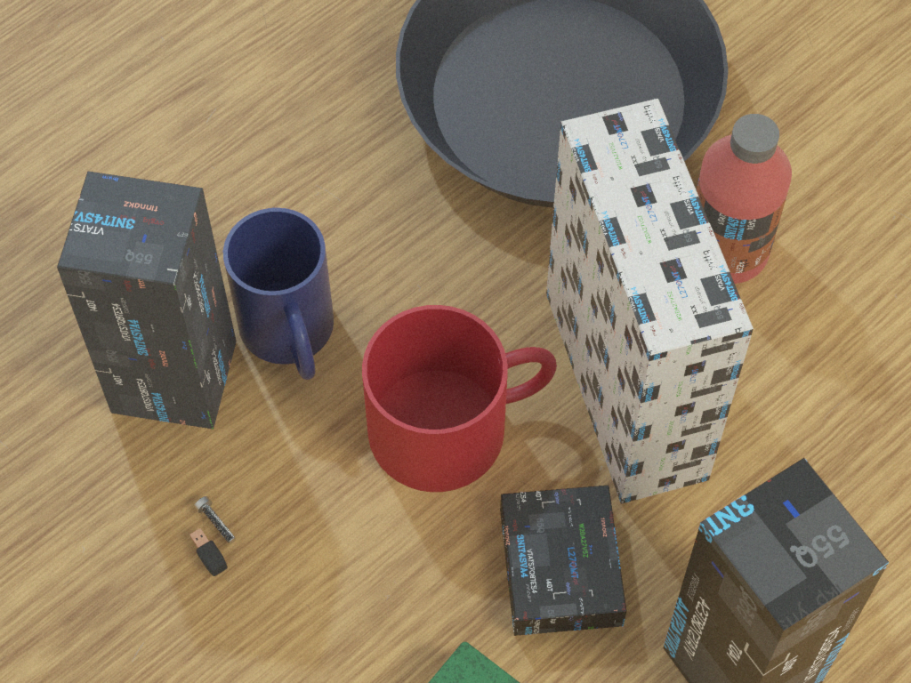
Question: Which lies at a shorter distance from the camera: the surface at column 326, row 299 or the box near column 643, row 300?
Answer: The box near column 643, row 300.

Question: What depth does the camera see the bolt near column 213, row 518 at, in m?
Answer: 1.21 m.

Question: What is the depth value of the surface at column 665, row 207, in m?
Answer: 1.09 m.

Question: Which has more distance from the camera: the surface at column 419, row 465 or the surface at column 840, row 90?
Answer: The surface at column 840, row 90.

Question: Is it the case that the surface at column 368, row 350 is closer to the camera than the surface at column 770, row 87?
Answer: Yes.

Question: What distance is the surface at column 273, row 351 from the camera at, in m?
Answer: 1.26 m.

